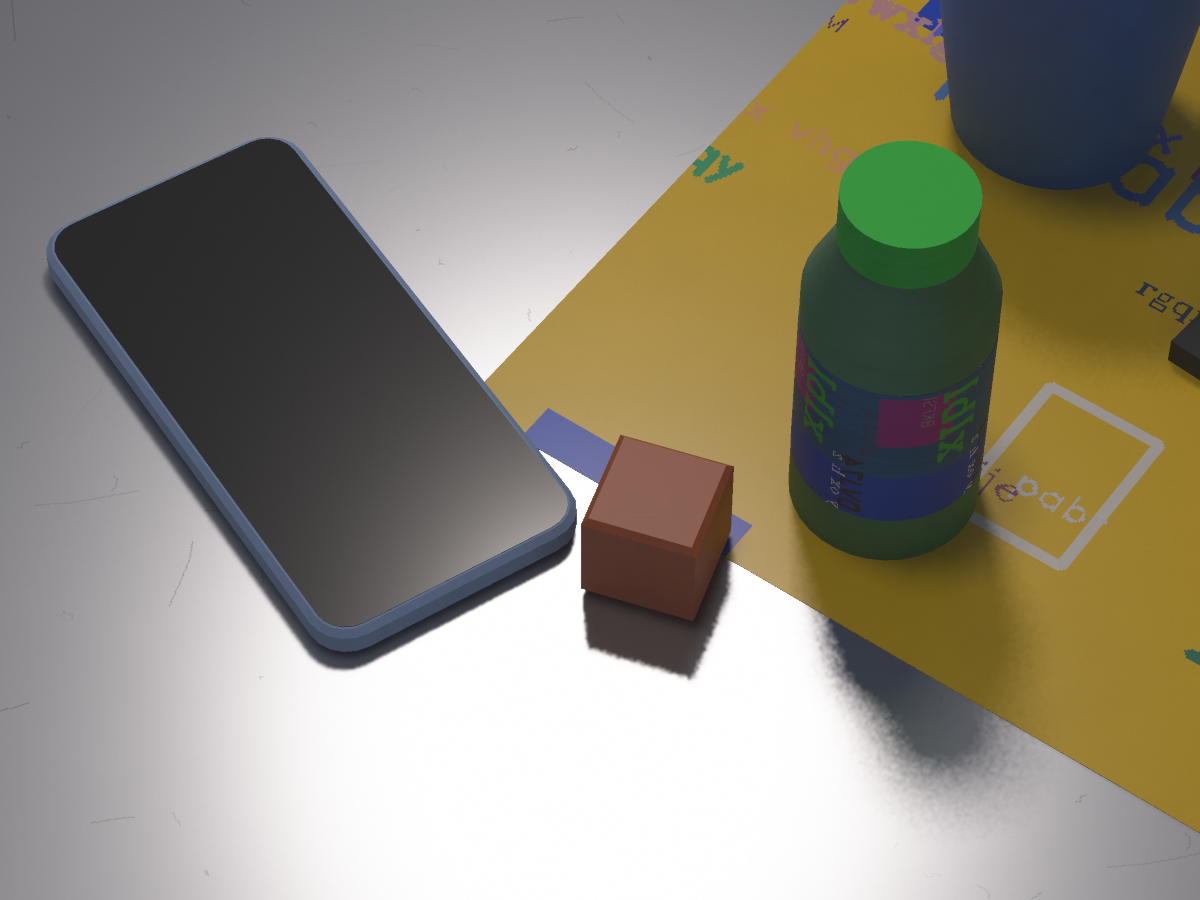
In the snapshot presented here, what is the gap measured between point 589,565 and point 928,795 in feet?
0.30

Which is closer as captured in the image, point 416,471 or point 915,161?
point 915,161

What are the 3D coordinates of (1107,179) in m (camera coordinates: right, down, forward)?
(0.123, -0.065, 0.983)

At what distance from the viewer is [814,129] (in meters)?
0.99

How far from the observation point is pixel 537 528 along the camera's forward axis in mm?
910

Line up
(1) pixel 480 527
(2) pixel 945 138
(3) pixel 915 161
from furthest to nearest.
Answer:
(2) pixel 945 138
(1) pixel 480 527
(3) pixel 915 161

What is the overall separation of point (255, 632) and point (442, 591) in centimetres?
4.3

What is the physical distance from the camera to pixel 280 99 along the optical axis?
100.0 cm

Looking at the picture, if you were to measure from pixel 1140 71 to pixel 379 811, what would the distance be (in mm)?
250

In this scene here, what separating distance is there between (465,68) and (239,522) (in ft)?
0.50

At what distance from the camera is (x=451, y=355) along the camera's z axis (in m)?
0.94

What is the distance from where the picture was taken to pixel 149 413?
940mm

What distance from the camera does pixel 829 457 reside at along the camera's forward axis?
2.930ft

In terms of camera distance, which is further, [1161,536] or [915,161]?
[1161,536]

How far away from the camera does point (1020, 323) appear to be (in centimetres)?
95.7

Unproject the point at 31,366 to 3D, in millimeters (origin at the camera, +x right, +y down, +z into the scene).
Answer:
(-133, -20, 949)

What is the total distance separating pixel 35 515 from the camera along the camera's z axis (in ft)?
3.03
